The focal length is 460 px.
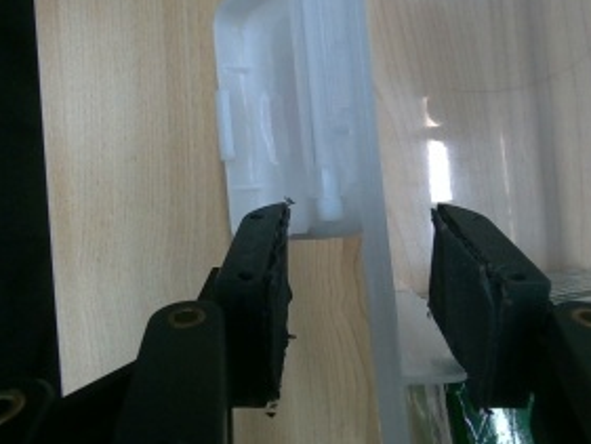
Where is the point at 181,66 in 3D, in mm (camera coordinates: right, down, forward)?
(-45, -62, 184)

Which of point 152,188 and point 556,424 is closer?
point 556,424

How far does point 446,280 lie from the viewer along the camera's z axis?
0.301 ft

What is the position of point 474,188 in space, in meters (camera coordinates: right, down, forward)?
(0.070, -0.013, 0.175)

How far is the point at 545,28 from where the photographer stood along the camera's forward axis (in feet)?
0.568

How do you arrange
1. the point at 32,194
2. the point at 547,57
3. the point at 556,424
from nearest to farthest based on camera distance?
the point at 556,424 < the point at 547,57 < the point at 32,194

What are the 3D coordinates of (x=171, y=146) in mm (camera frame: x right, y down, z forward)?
(-49, -30, 184)

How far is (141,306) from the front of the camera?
0.606ft

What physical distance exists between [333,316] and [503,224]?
0.248 feet

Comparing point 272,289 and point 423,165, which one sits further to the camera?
point 423,165

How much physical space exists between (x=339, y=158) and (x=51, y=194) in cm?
14.7

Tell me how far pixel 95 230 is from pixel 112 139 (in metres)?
0.037

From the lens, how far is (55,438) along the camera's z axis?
59 millimetres

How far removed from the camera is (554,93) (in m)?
0.172

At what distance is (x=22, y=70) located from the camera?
0.748 feet

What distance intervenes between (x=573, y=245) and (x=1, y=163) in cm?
25.3

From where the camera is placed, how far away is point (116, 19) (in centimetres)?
18.6

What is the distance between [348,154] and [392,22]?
11.8 centimetres

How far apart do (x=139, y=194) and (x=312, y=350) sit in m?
0.092

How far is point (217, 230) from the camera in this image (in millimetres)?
183

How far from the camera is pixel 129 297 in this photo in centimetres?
18.5

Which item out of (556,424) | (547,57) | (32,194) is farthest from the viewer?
(32,194)

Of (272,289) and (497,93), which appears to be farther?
(497,93)
